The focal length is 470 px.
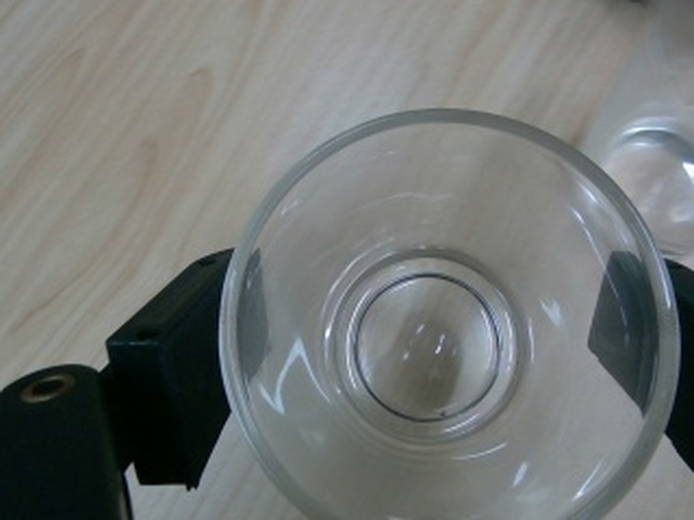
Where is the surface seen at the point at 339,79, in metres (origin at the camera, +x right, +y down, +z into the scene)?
(-0.003, -0.083, 0.217)

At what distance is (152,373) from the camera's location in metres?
0.070

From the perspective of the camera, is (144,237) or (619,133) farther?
(144,237)

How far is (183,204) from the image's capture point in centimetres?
21.1

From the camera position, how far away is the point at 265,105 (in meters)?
0.219

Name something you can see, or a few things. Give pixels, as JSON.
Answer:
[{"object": "empty glass", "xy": [450, 326]}]

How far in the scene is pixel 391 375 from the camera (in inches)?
6.28

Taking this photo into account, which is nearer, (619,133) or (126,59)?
(619,133)

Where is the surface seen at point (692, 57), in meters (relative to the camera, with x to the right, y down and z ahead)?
(0.151, -0.089, 0.192)

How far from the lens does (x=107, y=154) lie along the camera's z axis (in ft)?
0.734

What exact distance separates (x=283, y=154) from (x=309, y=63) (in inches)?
1.87

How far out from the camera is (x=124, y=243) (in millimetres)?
211

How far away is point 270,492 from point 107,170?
0.513 ft

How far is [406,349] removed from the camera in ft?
0.527

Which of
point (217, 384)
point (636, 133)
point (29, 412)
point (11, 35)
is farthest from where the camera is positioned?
point (11, 35)

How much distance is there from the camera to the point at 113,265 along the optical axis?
0.209 metres

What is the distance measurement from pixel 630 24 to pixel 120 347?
24.1 centimetres

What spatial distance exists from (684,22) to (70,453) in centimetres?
26.4
